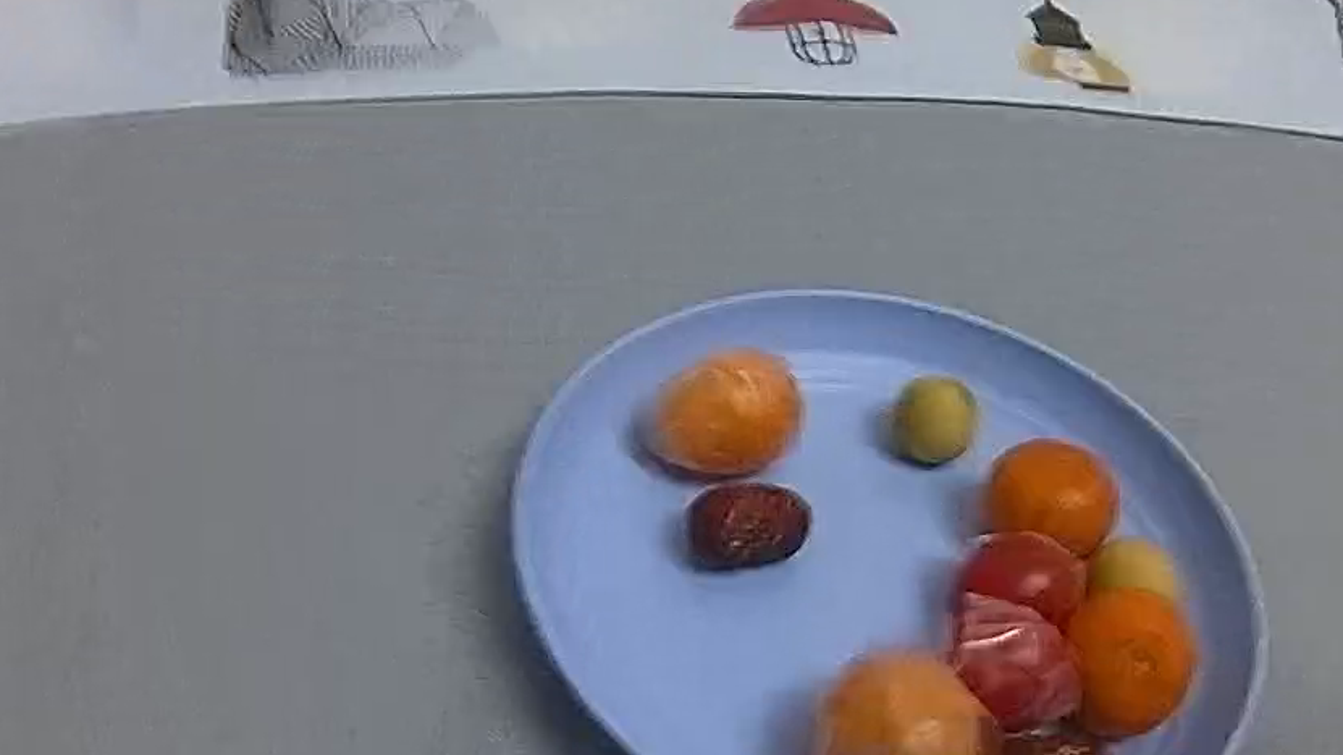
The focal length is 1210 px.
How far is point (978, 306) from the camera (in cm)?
41.9
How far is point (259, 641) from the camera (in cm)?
27.6
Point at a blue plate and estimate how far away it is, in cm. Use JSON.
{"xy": [708, 671], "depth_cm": 29.1}
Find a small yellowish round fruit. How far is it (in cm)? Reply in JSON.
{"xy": [933, 416], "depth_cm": 34.5}
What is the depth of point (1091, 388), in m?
0.36
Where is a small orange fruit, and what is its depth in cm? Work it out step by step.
Location: (1130, 634)
Opposite edges: (1123, 588), (1145, 732)
Size in the image = sqrt((1145 - 1123)^2 + (732 - 588)^2) = 146 px
Physical size ≈ 3.6 cm
Depth = focal length * physical size / size in the image = 1210 * 3.6 / 146 = 29.8 cm
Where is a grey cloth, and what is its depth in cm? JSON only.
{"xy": [44, 503], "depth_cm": 29.0}
